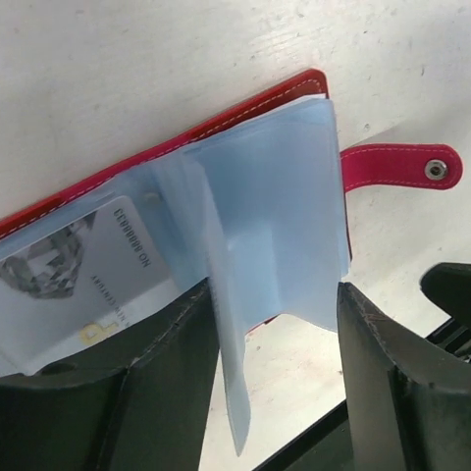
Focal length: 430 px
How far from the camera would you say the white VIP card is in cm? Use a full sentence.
The camera is separated from the white VIP card by 13.5 cm.
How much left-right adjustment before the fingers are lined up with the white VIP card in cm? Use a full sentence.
Measured sideways from the fingers, the position of the white VIP card is 6.2 cm to the left.
